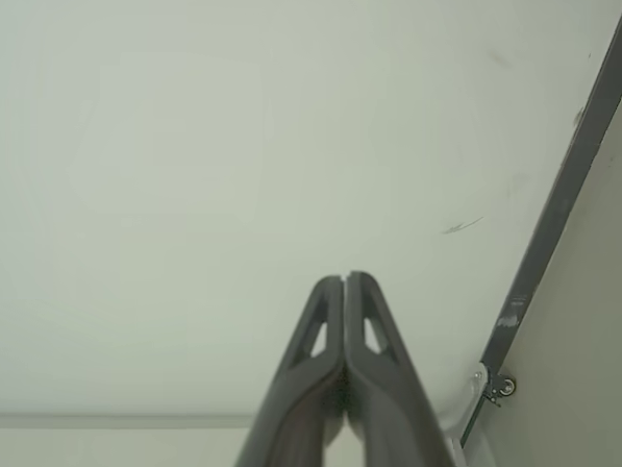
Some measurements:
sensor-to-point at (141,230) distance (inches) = 30.4
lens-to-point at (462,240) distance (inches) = 32.3
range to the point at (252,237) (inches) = 31.2
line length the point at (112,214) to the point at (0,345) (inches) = 14.1
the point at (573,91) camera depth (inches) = 27.2
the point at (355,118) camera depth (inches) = 27.3
